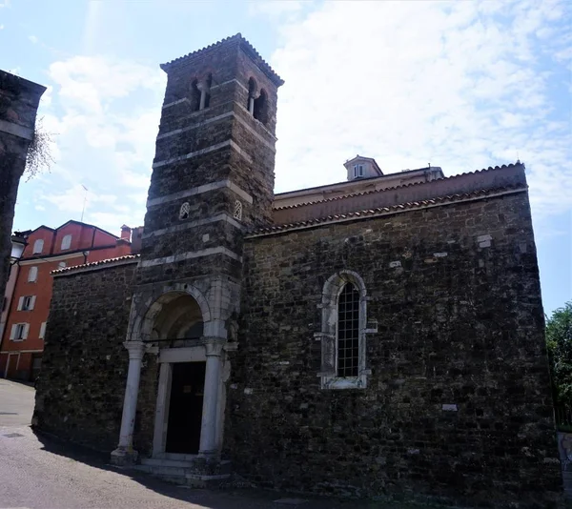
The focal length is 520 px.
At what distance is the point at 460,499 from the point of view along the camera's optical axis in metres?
10.7

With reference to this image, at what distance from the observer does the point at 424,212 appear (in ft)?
42.7

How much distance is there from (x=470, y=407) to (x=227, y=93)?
39.6 feet

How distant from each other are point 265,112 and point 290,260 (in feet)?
22.1

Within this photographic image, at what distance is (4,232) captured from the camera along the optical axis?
6.60m

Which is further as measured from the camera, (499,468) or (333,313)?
(333,313)

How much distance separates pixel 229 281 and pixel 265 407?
144 inches

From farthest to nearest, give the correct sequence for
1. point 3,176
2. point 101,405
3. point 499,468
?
point 101,405, point 499,468, point 3,176

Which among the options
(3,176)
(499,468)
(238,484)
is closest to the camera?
(3,176)

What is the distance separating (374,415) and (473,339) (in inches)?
113

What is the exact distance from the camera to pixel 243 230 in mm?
16078

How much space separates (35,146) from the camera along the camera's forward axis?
8.26 m

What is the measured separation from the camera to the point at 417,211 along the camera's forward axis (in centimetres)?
1311

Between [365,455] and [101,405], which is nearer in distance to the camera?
[365,455]

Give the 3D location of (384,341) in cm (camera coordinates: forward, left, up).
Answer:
(1252, -237, -210)

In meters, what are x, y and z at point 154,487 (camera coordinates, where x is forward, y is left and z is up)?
(12.14, 3.06, -5.44)

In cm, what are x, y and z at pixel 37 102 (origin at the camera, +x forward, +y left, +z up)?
(718, 343, 210)

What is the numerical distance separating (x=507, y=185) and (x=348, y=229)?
407cm

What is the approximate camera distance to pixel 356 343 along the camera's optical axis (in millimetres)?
13164

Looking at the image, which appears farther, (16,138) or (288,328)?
(288,328)

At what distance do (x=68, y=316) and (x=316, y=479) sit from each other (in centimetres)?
1069

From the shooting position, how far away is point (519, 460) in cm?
1035

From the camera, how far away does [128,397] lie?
49.4ft
